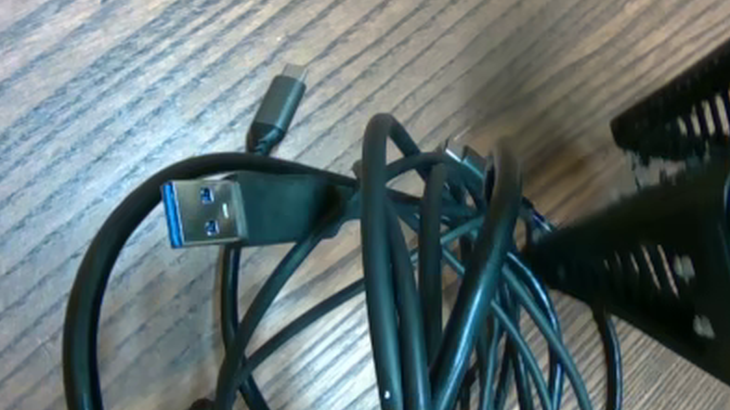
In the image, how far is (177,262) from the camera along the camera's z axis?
189mm

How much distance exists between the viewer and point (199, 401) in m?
0.181

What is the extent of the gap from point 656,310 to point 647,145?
0.303ft

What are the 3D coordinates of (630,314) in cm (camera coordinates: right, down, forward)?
(7.8, 3.2, 16.9)

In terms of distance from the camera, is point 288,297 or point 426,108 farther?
point 426,108

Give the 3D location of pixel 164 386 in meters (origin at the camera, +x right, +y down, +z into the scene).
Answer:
(-0.058, 0.054, 0.180)

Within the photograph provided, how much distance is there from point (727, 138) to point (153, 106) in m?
0.197

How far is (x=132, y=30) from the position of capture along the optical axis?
0.199 meters

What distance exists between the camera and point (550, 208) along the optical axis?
0.236m

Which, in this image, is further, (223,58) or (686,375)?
(686,375)

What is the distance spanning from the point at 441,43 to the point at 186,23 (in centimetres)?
9.1

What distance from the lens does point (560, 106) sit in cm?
24.8

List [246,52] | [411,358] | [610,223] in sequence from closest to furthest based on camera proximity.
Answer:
[411,358] < [610,223] < [246,52]

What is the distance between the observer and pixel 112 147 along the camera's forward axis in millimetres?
190

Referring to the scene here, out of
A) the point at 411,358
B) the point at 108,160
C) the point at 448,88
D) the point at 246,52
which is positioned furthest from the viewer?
the point at 448,88

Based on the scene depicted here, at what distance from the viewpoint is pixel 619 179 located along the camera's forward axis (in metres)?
0.250

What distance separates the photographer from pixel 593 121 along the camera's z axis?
25.2 cm

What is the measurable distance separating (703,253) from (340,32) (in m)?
0.144

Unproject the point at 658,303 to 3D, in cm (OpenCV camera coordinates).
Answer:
(8.3, 2.8, 16.1)

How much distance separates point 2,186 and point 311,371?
0.337 feet

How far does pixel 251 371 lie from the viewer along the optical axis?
185mm

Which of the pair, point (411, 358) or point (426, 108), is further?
point (426, 108)

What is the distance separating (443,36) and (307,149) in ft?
0.238
